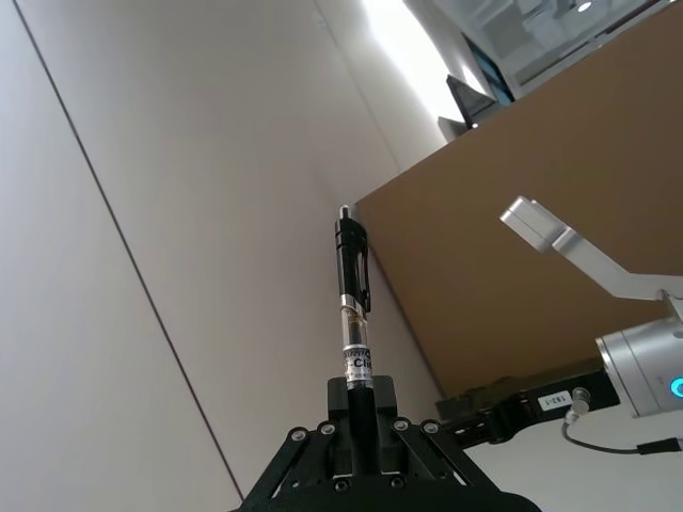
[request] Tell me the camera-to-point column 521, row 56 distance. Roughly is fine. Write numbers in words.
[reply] three hundred sixty-three centimetres
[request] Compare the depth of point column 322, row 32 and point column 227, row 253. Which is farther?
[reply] point column 322, row 32
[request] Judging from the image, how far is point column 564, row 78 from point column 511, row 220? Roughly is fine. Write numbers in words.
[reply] fifty-eight centimetres
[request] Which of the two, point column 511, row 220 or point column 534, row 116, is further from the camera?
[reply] point column 534, row 116
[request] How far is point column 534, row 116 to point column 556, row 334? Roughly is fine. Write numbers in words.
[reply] forty-two centimetres
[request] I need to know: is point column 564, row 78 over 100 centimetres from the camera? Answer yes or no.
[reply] no
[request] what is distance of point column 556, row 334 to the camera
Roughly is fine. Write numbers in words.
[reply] eighty-two centimetres
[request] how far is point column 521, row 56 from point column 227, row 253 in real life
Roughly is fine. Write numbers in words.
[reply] three hundred eighty-one centimetres
